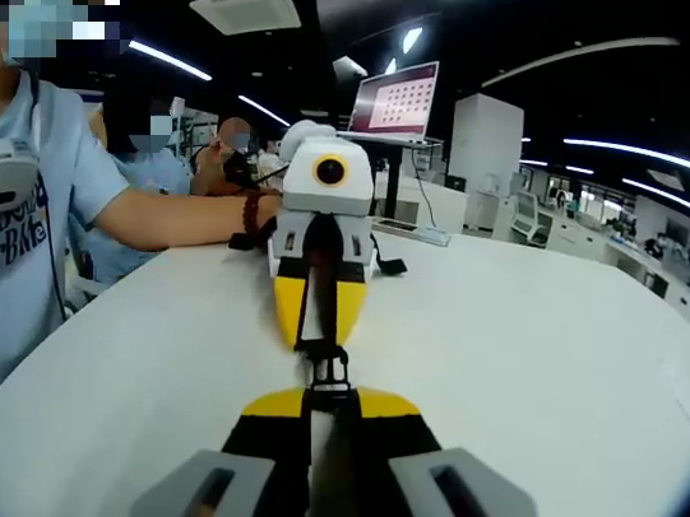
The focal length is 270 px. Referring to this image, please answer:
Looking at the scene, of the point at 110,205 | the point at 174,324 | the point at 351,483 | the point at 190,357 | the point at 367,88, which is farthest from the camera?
the point at 367,88

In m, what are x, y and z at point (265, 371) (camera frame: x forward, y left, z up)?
(0.137, 0.044, -0.063)

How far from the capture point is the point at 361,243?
22.0 centimetres

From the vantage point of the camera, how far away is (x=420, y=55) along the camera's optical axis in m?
2.923

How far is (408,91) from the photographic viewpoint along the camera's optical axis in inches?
23.73

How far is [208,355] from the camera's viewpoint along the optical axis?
0.140 metres

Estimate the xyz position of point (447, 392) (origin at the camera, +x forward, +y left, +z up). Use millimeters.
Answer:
(132, -59, -75)

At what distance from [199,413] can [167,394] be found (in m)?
0.023

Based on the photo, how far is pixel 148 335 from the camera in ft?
0.472

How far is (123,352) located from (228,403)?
8.8 cm

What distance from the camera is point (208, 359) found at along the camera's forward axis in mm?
137

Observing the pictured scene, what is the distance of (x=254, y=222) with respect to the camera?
31.2 centimetres

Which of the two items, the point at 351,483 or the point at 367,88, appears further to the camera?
the point at 367,88

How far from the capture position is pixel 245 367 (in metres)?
0.137

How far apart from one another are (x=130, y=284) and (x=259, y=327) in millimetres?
154

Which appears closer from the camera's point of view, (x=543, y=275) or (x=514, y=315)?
(x=514, y=315)

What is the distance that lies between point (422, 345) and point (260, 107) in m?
5.813

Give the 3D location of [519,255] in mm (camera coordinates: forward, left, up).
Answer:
(433, -331, 11)

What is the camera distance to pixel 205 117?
4.203 metres

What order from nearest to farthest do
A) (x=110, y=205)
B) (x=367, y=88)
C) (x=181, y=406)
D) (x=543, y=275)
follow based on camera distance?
(x=181, y=406), (x=110, y=205), (x=543, y=275), (x=367, y=88)

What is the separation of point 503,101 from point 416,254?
4.997 metres

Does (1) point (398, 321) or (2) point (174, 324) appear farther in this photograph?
(1) point (398, 321)

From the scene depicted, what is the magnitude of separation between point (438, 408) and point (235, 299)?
169 millimetres
